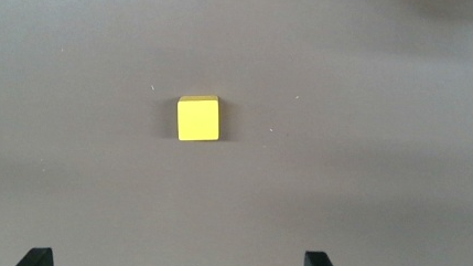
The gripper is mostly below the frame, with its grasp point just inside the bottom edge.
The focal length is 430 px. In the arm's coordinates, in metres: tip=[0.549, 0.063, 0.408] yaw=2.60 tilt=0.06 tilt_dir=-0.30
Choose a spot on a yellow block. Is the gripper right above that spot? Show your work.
Yellow block: at (197, 110)
Going straight down, the gripper lands at: (215, 116)
Error right in the image: about -0.022 m
Error up in the image: about 0.008 m
Image right, in the arm's axes = (cos(yaw), sin(yaw)) = (cos(2.60), sin(2.60)) = (-0.857, 0.516)
Image up, in the arm's axes = (-sin(yaw), cos(yaw)) = (-0.516, -0.857)
Move = error right * image right + error up * image up = -0.022 * (-0.857, 0.516) + 0.008 * (-0.516, -0.857) = (0.015, -0.018) m
New position = tip + move = (0.549, 0.063) + (0.015, -0.018) = (0.564, 0.045) m
Length of the move = sqrt(0.015^2 + (-0.018)^2) = 0.023 m
Lined up (within 0.02 m)? 0.023 >= 0.02, so no
